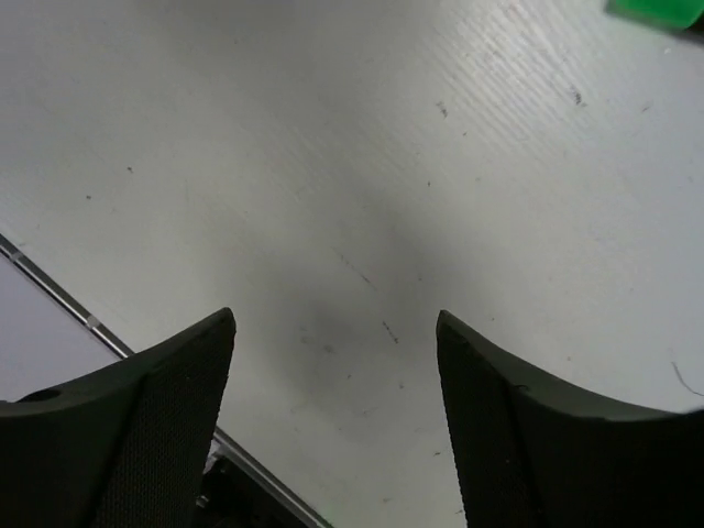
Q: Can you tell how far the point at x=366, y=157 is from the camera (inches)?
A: Approx. 8.8in
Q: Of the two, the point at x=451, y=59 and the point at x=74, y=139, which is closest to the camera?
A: The point at x=451, y=59
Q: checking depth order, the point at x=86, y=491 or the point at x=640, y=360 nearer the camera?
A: The point at x=86, y=491
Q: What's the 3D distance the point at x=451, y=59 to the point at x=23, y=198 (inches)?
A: Approx. 10.4in
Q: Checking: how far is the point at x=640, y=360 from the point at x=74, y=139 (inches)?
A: Approx. 13.6in
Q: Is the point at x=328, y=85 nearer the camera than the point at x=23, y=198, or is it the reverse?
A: The point at x=328, y=85
